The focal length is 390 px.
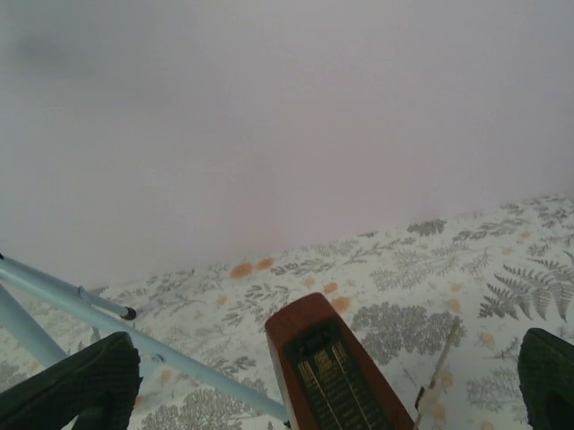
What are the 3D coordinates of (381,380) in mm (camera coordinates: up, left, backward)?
(-84, -48, -190)

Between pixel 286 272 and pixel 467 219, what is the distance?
0.926 ft

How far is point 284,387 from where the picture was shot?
0.200 m

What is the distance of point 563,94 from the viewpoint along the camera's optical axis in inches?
17.61

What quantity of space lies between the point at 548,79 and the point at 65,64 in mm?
613

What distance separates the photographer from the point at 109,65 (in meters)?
0.519

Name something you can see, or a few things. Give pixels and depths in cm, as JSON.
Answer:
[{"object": "metronome", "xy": [337, 380], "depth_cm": 18.9}]

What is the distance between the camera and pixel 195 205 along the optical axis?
2.036 feet

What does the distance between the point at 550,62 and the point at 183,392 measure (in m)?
0.587

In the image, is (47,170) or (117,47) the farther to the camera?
(47,170)

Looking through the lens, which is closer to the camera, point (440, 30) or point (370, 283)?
point (440, 30)

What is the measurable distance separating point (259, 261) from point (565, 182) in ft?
1.557

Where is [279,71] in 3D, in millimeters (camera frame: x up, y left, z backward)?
(181, 8, -489)

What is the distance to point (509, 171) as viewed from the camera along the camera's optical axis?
0.513 m

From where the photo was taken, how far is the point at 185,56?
19.59 inches

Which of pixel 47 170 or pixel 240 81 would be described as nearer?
pixel 240 81

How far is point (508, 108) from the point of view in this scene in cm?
46.8

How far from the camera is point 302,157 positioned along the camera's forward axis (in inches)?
21.62
